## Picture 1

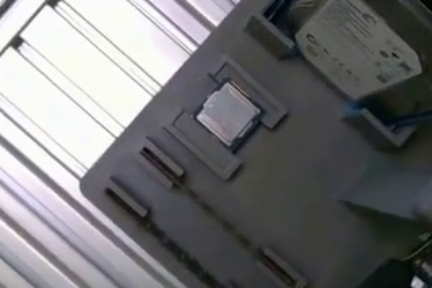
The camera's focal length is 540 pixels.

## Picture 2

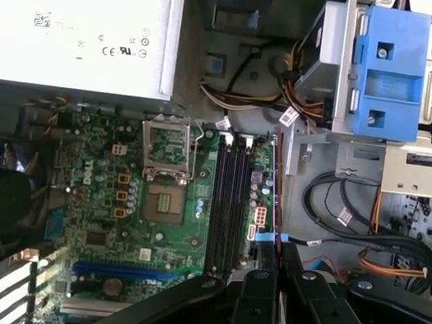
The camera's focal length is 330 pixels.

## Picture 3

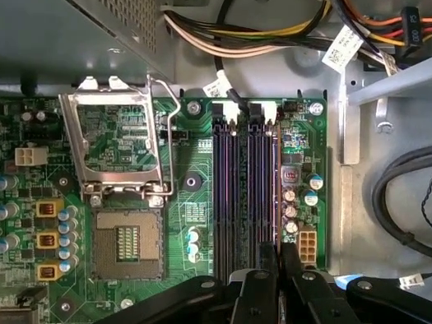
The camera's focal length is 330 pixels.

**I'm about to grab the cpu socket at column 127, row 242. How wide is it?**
0.041 meters

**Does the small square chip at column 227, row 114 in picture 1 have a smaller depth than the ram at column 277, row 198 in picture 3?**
no

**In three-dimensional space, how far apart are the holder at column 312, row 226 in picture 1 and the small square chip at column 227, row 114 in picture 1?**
0.098 meters

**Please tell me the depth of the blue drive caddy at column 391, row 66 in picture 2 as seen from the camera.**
0.203 meters

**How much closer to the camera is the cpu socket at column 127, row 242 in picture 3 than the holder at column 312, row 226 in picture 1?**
0.179 meters

